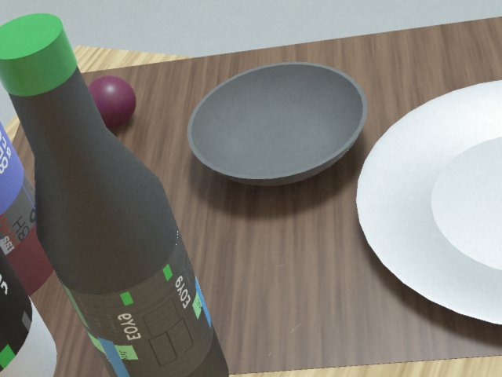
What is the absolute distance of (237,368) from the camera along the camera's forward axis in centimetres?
47.3

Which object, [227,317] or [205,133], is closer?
[227,317]

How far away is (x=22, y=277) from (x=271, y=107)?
0.216 metres

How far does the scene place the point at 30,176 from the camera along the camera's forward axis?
634 mm

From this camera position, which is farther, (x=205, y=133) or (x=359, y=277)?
(x=205, y=133)

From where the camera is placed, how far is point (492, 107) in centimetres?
57.3

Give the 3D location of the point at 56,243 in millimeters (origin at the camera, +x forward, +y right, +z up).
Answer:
(362, -83, -23)

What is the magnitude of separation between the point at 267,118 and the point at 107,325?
0.269 m

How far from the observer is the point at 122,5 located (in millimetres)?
2407

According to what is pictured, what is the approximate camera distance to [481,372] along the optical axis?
443 mm

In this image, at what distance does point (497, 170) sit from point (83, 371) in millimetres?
284

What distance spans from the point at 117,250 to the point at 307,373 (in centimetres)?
15.4

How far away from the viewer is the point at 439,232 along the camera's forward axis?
0.511m

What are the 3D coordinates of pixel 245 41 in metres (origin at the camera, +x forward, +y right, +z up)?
(2.155, -0.013, 0.373)

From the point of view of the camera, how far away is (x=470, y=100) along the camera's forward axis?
0.579 metres

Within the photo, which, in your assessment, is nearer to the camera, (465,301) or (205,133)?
(465,301)

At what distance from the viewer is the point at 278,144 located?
1.968ft
